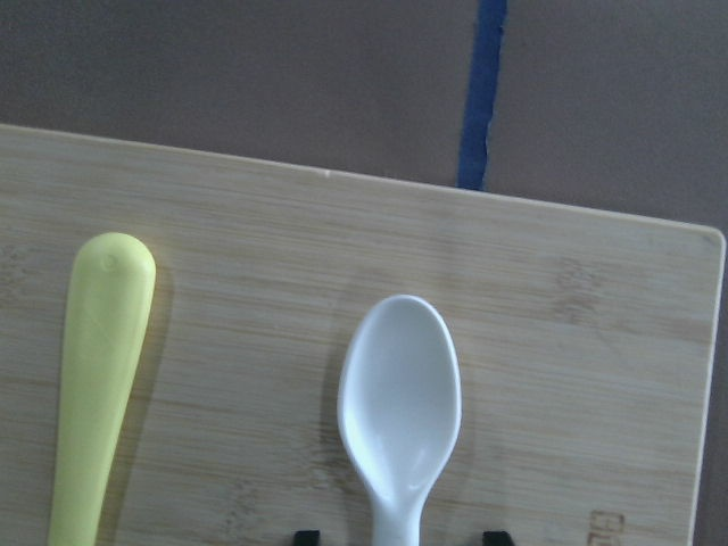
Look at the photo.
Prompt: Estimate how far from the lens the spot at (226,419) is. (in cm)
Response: The camera is 15.3 cm from the spot at (226,419).

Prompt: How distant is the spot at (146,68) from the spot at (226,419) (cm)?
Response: Looks like 11.4 cm.

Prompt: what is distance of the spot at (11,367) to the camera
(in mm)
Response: I'd say 153 mm.

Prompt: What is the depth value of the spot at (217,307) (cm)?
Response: Its depth is about 15.5 cm.

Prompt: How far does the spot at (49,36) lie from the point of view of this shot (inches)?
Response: The camera is 6.7 in from the spot at (49,36).

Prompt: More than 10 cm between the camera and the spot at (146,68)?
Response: yes

